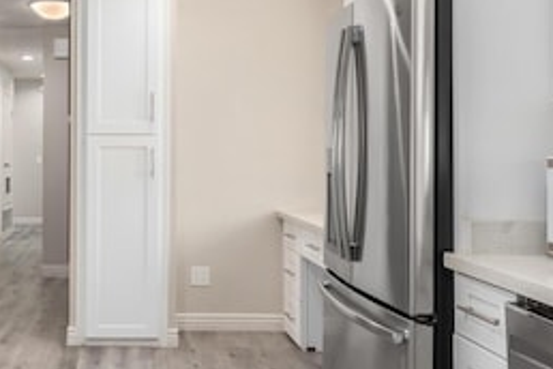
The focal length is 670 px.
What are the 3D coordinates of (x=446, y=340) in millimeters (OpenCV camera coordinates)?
(485, 462, 2245)

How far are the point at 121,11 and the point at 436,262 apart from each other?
2.56 metres

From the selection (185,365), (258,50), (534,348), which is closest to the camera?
(534,348)

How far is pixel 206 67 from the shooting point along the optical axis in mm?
4514

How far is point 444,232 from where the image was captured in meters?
2.24

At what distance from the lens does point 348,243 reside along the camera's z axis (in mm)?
2645

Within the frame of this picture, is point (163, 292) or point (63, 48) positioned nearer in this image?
point (163, 292)

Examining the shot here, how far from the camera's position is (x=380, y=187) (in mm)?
2395

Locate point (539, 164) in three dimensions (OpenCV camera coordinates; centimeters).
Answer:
(76, -7, 228)

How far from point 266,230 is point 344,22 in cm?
223

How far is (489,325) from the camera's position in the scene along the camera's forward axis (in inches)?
80.8

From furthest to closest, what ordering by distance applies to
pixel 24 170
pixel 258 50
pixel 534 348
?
pixel 24 170 > pixel 258 50 > pixel 534 348

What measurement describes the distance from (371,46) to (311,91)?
7.38ft

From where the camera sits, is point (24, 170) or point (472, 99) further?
point (24, 170)

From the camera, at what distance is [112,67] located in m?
3.96

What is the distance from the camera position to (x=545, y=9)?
226 cm

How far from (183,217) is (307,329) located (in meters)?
1.05

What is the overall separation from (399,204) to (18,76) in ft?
31.2

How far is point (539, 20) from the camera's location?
226 cm

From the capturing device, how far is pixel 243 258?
462 centimetres

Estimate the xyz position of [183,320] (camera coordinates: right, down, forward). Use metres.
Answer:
(-0.64, 0.91, 4.55)

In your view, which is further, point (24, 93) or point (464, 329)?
point (24, 93)

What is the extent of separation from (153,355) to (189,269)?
2.37ft
